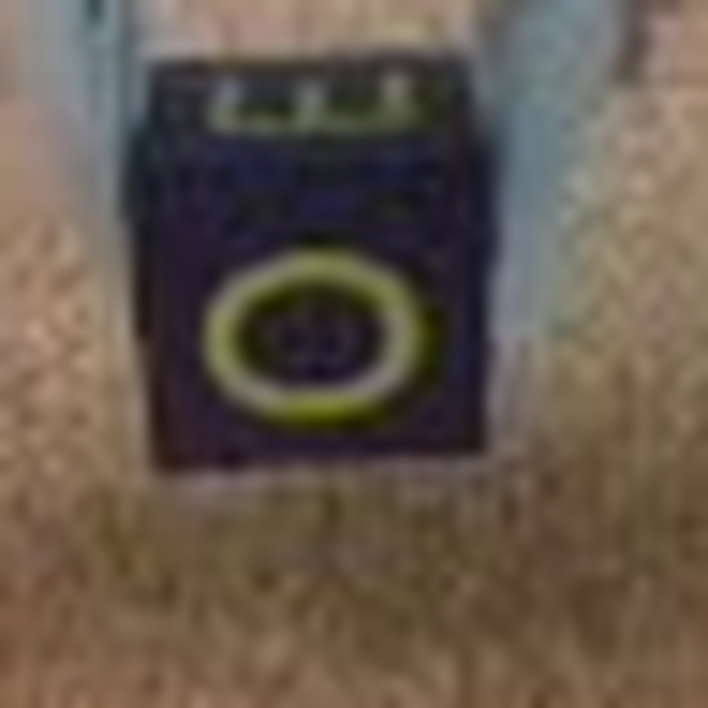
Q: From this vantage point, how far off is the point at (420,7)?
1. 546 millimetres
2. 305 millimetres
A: 2
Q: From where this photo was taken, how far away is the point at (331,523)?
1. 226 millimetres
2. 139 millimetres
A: 1
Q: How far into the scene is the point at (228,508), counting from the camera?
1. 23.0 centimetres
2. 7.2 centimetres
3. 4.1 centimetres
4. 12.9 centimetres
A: 1
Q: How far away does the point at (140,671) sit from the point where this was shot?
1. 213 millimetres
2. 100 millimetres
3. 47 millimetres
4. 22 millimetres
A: 1
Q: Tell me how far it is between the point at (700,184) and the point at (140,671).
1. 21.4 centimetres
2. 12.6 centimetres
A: 2
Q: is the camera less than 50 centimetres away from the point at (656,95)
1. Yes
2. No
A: 1
